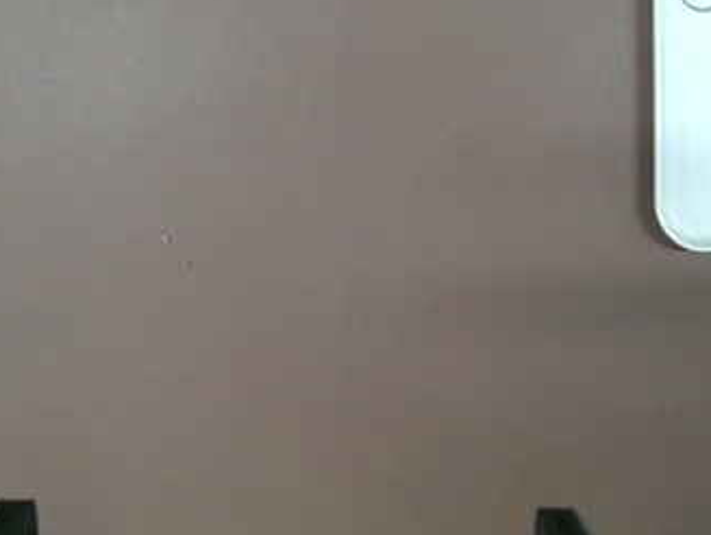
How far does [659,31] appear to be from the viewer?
534mm

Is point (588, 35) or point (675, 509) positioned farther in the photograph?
point (675, 509)

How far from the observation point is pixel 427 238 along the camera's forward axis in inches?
22.16

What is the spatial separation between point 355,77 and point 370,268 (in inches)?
4.98

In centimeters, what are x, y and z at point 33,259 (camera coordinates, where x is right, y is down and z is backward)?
(-21.8, -0.5, -56.6)

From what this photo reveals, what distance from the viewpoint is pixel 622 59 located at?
21.25 inches

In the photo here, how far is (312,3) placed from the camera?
0.533 m

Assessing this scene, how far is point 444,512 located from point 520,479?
58 millimetres

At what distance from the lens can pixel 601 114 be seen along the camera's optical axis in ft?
1.793

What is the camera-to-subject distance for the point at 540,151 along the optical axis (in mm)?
552

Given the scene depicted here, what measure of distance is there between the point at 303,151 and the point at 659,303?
260mm

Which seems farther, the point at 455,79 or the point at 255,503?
the point at 255,503

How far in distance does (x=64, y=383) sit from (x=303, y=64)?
0.899 ft

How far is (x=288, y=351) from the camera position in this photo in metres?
0.578

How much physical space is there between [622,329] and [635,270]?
0.041 m

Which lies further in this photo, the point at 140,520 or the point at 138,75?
the point at 140,520

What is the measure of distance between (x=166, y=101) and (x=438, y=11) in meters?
0.185

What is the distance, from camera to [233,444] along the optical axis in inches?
23.29

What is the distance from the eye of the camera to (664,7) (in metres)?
0.531

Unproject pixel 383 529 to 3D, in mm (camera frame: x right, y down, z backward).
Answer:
(20, 185, -604)

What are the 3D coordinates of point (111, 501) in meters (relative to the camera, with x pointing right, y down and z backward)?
(-0.173, 0.166, -0.600)
